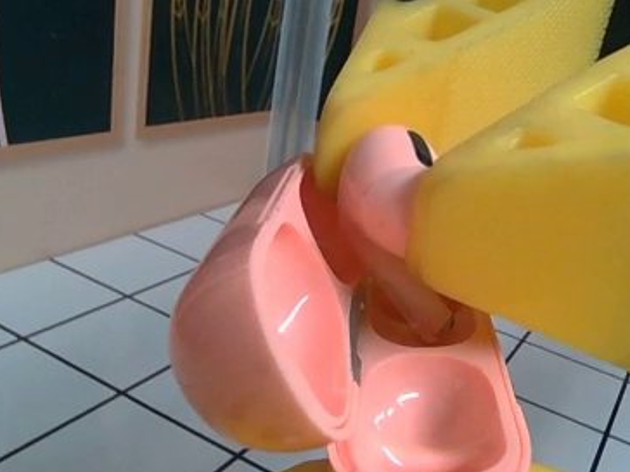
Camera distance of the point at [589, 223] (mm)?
76 mm
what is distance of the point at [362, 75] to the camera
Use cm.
9.8 cm
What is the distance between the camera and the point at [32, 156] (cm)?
61.0 cm
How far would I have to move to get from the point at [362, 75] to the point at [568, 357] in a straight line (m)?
0.583 m
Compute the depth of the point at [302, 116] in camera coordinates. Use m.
0.882 m
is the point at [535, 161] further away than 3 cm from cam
yes
